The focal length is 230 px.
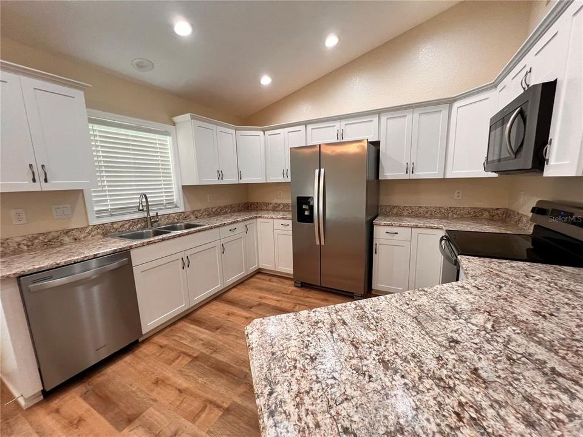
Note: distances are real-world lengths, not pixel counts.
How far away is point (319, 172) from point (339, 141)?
0.42 meters

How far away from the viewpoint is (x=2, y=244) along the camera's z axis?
174cm

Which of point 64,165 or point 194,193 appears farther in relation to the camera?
point 194,193

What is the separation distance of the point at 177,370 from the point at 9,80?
2.32m

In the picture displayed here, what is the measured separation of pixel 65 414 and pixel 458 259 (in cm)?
268

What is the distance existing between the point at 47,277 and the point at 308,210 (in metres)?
2.35

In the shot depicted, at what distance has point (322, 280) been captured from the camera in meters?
2.96

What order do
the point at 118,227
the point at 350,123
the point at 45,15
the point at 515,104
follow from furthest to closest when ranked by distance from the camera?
the point at 350,123, the point at 118,227, the point at 45,15, the point at 515,104

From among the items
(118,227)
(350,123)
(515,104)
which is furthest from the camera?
(350,123)

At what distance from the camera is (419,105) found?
255 cm

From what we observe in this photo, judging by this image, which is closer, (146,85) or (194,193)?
(146,85)

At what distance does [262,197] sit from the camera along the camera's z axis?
163 inches

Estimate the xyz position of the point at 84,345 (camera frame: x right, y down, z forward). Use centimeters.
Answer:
(-155, 95, 173)

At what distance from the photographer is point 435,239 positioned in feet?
7.84

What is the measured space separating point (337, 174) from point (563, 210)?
1.72m

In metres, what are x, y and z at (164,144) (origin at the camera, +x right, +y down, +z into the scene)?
(-1.60, -0.94, 2.92)

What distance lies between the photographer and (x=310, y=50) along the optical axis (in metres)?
2.68

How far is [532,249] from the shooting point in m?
1.47

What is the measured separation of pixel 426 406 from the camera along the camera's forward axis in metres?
0.48

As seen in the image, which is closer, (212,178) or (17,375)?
(17,375)

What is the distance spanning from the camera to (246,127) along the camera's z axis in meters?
3.52

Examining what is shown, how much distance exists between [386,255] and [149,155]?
305 cm

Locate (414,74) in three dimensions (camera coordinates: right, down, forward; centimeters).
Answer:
(147, -173, 277)
